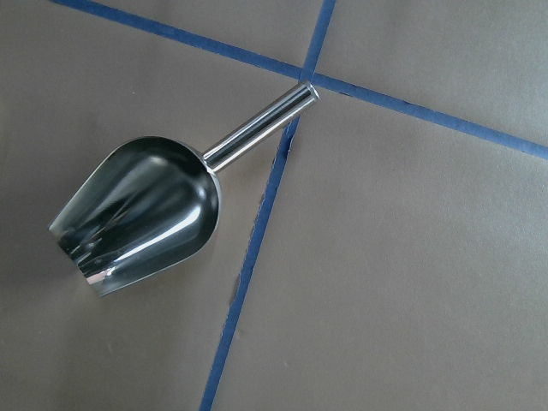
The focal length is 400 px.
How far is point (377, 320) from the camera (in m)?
0.35
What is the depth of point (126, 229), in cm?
31.0
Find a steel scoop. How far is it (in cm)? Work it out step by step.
Location: (145, 214)
Endpoints: (75, 265), (302, 83)
Apparent size = √((302 - 75)² + (265 - 83)²) = 291 px
Actual size ≈ 22.9 cm
Depth = focal length · actual size / apparent size = 400 · 22.9 / 291 = 31.5 cm
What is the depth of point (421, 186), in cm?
34.3
